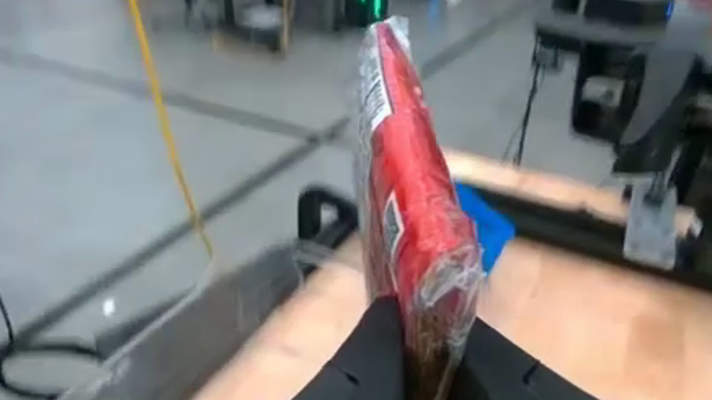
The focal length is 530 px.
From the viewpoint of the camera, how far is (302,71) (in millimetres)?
3762

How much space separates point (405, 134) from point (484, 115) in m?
3.11

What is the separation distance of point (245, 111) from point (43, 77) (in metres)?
1.48

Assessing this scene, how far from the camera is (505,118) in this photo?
10.003ft

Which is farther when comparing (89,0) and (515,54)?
(89,0)

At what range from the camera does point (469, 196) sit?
57.2 centimetres

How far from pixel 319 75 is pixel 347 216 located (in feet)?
10.65

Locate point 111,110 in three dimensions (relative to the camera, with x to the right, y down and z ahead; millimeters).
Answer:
(-1396, -512, 3055)

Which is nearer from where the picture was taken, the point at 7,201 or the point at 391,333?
the point at 391,333

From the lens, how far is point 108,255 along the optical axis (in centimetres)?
189.0

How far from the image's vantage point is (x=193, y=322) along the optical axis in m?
0.43

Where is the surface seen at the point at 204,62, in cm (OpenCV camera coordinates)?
(-109.1, -99.0, 387.5)

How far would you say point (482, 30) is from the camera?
191.01 inches

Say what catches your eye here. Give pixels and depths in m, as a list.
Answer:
- packet (415, 226): 0.086 m

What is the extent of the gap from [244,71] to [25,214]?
6.409 feet

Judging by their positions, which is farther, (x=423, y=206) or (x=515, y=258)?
(x=515, y=258)

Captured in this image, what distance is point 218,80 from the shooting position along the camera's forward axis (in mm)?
3542

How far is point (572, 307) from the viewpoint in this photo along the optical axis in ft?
1.62
